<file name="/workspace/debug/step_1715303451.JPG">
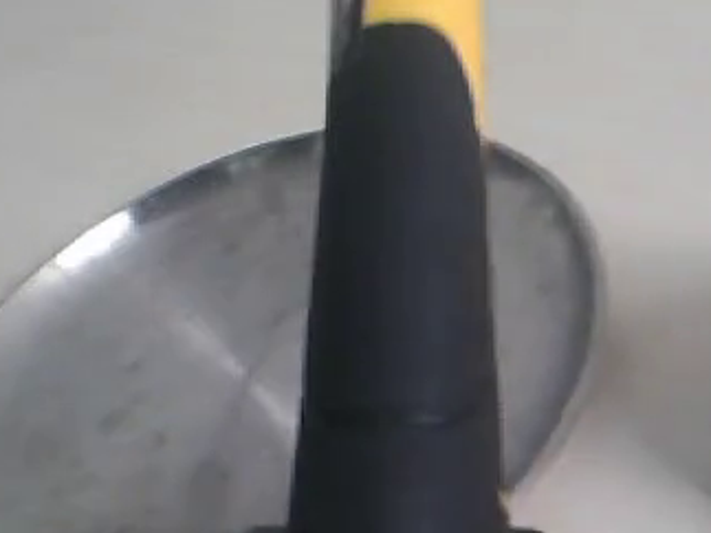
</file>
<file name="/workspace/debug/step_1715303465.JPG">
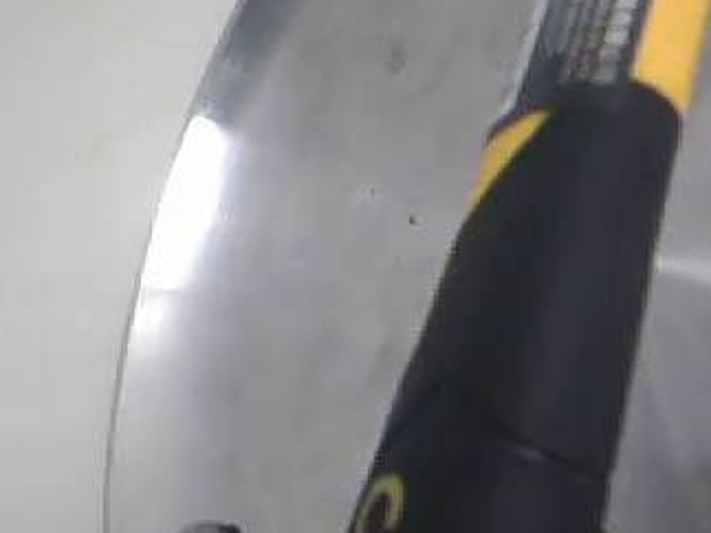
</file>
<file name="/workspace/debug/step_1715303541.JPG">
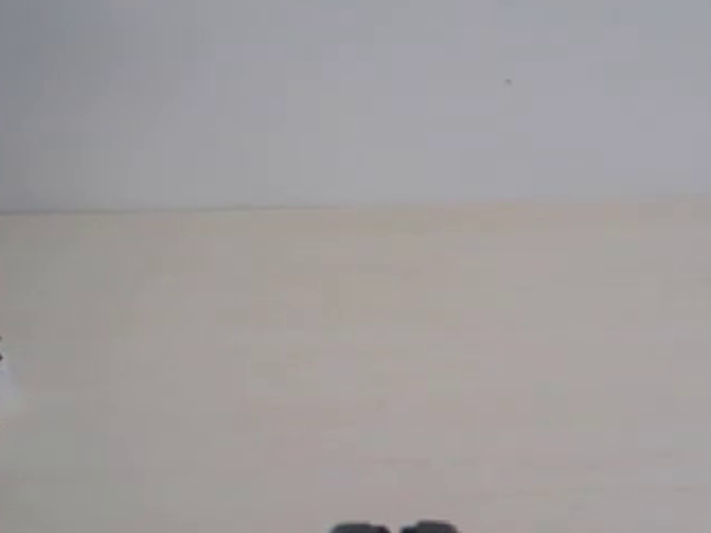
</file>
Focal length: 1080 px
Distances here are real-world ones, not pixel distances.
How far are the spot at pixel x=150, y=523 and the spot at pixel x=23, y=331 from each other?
Around 17.9 centimetres
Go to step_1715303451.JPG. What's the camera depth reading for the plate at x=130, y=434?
Around 39.2 centimetres
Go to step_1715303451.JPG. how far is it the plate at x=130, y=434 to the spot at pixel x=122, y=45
Around 33.7 centimetres
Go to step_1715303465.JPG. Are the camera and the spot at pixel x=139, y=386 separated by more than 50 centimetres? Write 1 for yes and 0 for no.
0
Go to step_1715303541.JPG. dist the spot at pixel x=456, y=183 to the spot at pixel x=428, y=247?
Around 6.3 centimetres
